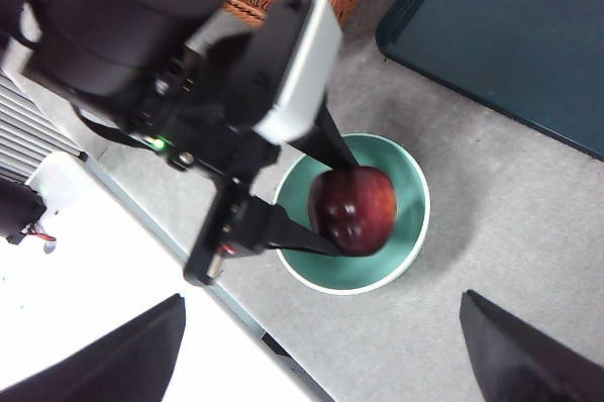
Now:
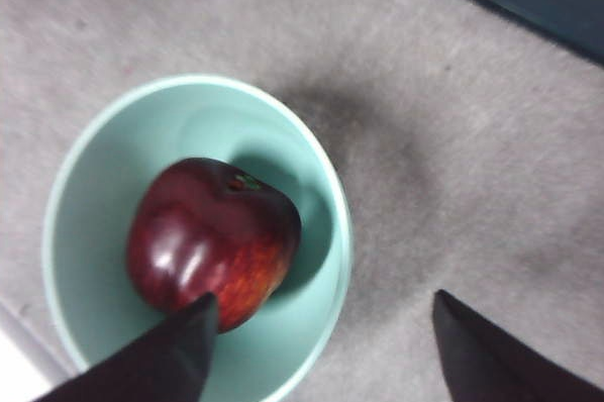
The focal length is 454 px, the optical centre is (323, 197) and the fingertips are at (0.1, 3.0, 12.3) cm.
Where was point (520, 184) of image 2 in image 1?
[517, 198]
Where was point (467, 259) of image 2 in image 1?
[488, 237]
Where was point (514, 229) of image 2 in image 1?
[514, 221]
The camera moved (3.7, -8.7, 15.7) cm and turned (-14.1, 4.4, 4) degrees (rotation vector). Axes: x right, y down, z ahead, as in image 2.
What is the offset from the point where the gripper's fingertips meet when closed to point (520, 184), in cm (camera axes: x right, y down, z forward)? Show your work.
Same point in image 1: (517, 198)
Lens distortion: small
With the camera's turn undone = (517, 198) rotated by (14.1, -4.4, -4) degrees = (478, 73)
Disparity in y = 73 - 184 = -111 px
Pixels from centre = 73 - 197 = -124 px
Depth = (focal length * move down - pixels from centre * move ahead) / disparity = (454 * (-8.7) - (-124) * 15.7) / (-111) = (-3949.8 - (-1946.8)) / (-111) = -2003 / (-111) = 18.0 cm
Right of the camera = (x - centre x) * depth / focal length = (520 - 323) * 18.0 / 454 = 7.8 cm
Down from the camera = (y - centre y) * depth / focal length = (184 - 197) * 18.0 / 454 = -0.5 cm
From the fingertips = (right, down, depth) - fingertips = (7.8, -0.5, 18.0) - (0.1, 3.0, 12.3) = (7.7, -3.5, 5.7) cm
Would closing now pinch that exact spot? no
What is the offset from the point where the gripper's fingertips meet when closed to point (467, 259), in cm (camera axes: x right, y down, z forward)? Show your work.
Same point in image 1: (488, 237)
Lens distortion: small
With the camera's turn undone = (488, 237) rotated by (14.1, -4.4, -4) degrees = (450, 115)
Disparity in y = 115 - 259 = -144 px
Pixels from centre = 115 - 197 = -82 px
Depth = (focal length * move down - pixels from centre * move ahead) / disparity = (454 * (-8.7) - (-82) * 15.7) / (-144) = (-3949.8 - (-1287.4)) / (-144) = -2662.4 / (-144) = 18.5 cm
Right of the camera = (x - centre x) * depth / focal length = (467 - 323) * 18.5 / 454 = 5.9 cm
Down from the camera = (y - centre y) * depth / focal length = (259 - 197) * 18.5 / 454 = 2.5 cm
From the fingertips = (right, down, depth) - fingertips = (5.9, 2.5, 18.5) - (0.1, 3.0, 12.3) = (5.8, -0.5, 6.2) cm
Would closing now pinch that exact spot? no
